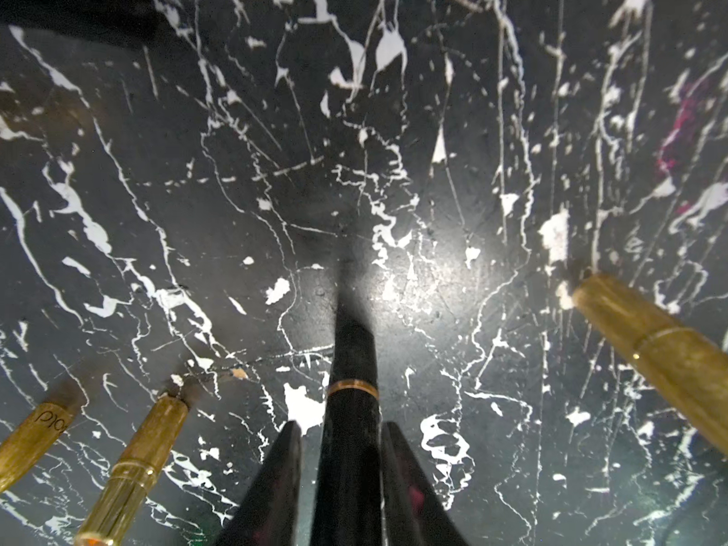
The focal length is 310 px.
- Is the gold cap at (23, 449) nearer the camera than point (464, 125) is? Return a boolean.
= false
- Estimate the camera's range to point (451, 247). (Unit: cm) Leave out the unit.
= 12.1
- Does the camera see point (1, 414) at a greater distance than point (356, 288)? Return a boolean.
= true
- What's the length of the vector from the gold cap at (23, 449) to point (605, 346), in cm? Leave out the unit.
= 28.6
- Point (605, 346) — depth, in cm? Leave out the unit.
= 14.7
